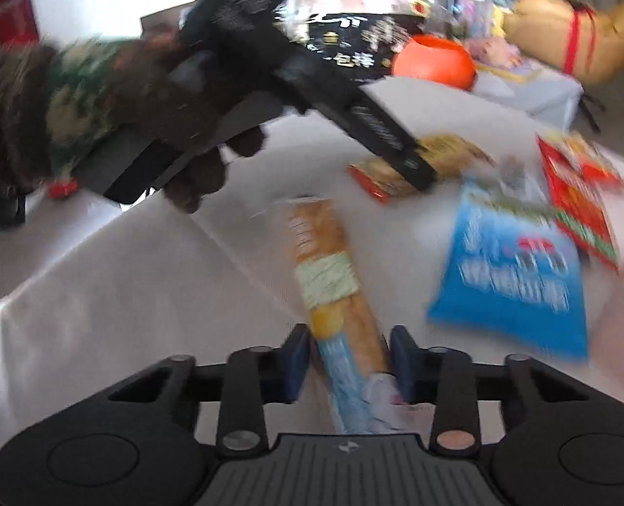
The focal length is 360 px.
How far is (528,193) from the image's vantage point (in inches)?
8.78

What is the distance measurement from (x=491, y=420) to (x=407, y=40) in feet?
2.329

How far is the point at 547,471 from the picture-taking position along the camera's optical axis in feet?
0.129

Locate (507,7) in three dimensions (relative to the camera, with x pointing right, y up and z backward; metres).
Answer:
(1.710, 2.251, -2.391)

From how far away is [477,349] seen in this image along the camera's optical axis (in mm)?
169

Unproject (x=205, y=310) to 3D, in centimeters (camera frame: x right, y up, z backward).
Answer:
(-6.2, -3.3, -20.3)

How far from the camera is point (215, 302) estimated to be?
206mm

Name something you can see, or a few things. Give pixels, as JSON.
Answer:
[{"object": "clear wrapper", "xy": [333, 269]}, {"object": "camouflage-patterned sleeve", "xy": [75, 103]}]

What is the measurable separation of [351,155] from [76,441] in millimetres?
289

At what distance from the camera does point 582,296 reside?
0.168 metres

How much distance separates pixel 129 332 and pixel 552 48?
183.7 centimetres

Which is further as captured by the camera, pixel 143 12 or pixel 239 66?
pixel 143 12

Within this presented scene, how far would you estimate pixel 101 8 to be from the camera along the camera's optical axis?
3.695 ft

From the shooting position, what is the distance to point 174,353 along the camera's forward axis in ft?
0.603

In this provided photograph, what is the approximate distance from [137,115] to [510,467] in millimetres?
186

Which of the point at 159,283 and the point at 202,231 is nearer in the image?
the point at 159,283

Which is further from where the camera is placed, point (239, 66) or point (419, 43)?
point (419, 43)

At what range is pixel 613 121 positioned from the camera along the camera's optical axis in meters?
1.464
